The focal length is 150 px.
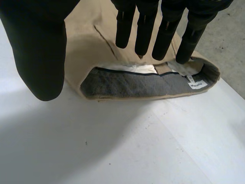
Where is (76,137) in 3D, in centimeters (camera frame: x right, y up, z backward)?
(-3.5, -3.6, -11.6)

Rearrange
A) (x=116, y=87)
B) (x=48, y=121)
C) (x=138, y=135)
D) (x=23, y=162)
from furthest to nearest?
(x=116, y=87) > (x=138, y=135) > (x=48, y=121) > (x=23, y=162)

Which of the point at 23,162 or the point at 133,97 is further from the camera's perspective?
the point at 133,97

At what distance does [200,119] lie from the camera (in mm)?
247

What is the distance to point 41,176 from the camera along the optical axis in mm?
89

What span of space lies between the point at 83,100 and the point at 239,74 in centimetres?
63.9

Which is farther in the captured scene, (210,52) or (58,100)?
(210,52)

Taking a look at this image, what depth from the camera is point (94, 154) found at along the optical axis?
0.378 feet

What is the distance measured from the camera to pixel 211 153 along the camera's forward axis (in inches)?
7.90

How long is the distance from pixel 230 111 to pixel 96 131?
1.195ft

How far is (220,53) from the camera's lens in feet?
1.908

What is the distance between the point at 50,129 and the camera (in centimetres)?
11.0

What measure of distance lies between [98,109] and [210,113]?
236mm

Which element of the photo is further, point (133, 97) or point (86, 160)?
point (133, 97)

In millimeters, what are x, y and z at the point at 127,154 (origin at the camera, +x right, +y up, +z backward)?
(5, -55, -130)

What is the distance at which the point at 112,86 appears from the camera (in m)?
0.179

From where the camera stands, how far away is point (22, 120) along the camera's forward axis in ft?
0.341

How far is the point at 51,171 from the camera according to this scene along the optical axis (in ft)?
0.307

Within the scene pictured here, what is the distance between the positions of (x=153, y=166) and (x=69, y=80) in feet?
0.370

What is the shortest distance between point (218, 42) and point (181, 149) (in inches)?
22.35

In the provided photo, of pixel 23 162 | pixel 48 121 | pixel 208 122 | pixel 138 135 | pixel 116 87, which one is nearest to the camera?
pixel 23 162

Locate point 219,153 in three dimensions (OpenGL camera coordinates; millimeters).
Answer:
(138, -88, -211)

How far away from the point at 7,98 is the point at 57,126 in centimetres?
4.0
